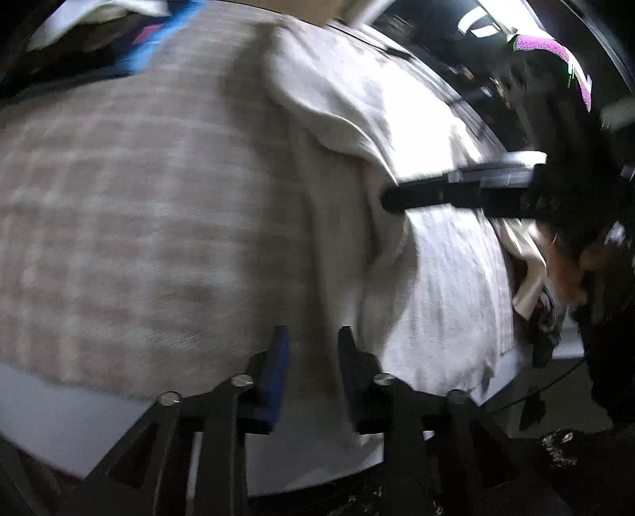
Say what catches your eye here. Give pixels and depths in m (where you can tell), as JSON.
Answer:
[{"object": "plaid-covered table", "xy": [119, 199], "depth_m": 0.131}, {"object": "cream ribbed knit garment", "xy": [437, 278]}]

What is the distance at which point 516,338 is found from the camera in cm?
37.0

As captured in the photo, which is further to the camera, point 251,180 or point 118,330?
point 251,180

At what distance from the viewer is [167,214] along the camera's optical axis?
0.147 m

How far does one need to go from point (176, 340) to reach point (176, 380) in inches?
1.08

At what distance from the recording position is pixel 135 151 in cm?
14.1

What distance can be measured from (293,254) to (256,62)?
24.8 centimetres

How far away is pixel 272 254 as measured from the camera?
0.581ft

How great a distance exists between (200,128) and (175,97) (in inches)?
2.14

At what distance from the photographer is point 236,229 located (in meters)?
0.169

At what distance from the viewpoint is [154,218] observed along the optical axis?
14.2cm

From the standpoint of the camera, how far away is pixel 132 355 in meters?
0.118

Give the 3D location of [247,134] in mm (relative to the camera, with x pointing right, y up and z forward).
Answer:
(-59, 117, 189)

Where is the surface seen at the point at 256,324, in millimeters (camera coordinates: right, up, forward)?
(-40, -40, 161)

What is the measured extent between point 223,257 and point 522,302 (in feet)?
1.841

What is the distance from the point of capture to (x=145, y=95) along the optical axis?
0.488ft
